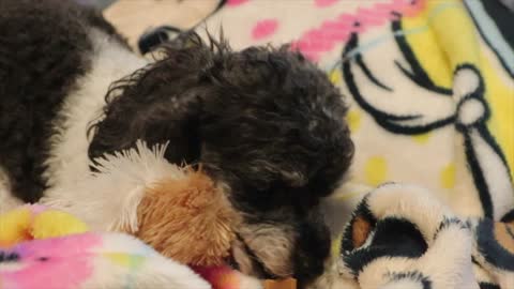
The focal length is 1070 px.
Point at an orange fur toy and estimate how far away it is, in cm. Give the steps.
Position in the image: (187, 219)
Endpoints: (144, 196), (230, 244)
Apparent size = √((230 − 144)² + (244 − 196)²) = 98 px
Real size ≈ 5.0 cm
Distance = focal length × real size ÷ apparent size = 1070 × 5.0 ÷ 98 = 54.6 cm
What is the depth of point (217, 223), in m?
0.556
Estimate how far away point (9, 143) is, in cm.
68.0
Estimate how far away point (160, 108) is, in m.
0.596
